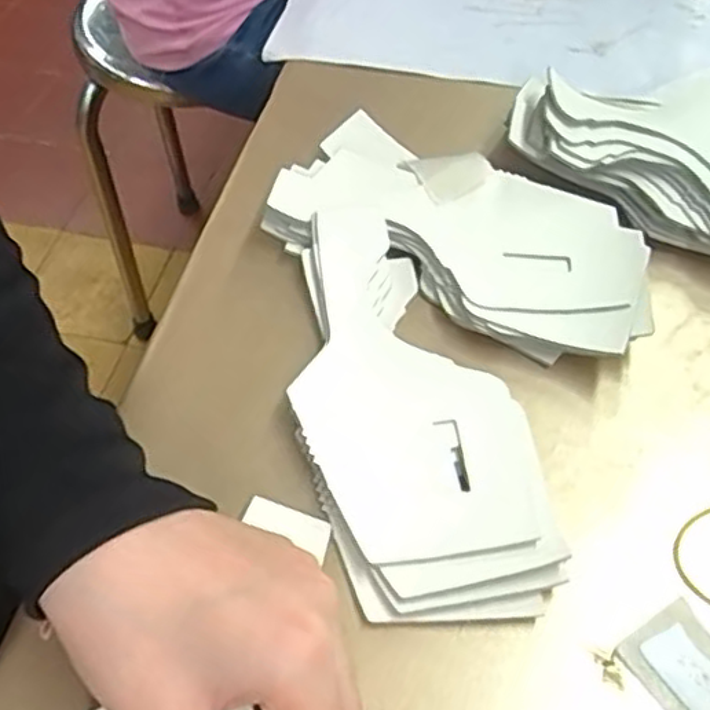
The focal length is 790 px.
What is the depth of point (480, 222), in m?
0.402
